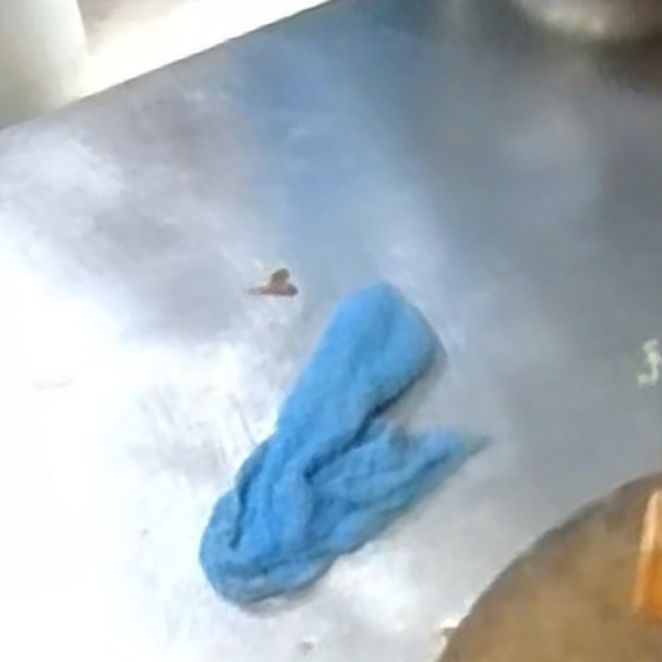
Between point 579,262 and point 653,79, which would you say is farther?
point 653,79

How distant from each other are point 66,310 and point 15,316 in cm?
3.4

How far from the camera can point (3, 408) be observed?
30.65 inches

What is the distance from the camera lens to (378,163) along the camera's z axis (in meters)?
0.829

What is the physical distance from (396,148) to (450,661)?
1.275ft

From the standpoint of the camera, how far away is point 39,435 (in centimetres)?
78.0

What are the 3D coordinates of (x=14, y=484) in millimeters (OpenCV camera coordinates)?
(-199, 95, 812)

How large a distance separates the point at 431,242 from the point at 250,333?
0.131 meters

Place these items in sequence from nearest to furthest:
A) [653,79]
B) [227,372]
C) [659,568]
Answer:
1. [659,568]
2. [227,372]
3. [653,79]

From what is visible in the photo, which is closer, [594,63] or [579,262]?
[579,262]

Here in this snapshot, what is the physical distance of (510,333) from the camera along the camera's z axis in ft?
2.427

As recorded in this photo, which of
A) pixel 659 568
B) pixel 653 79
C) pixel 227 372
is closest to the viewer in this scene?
pixel 659 568

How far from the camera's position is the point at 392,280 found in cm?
76.5

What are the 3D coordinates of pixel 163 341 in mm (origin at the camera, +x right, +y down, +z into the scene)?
(-103, 5, 771)

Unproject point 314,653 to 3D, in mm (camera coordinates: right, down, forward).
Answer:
(-6, 167, 650)

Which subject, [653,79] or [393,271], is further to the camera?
[653,79]

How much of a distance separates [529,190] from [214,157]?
22.8 cm

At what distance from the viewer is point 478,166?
0.813 m

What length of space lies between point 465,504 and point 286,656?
12.8 centimetres

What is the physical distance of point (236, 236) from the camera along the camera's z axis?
81.4cm

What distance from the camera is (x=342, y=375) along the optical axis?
0.732 metres

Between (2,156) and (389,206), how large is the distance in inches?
11.26

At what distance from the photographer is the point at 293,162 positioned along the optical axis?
0.846m
